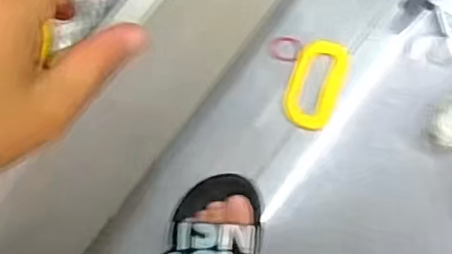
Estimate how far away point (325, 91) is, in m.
0.70
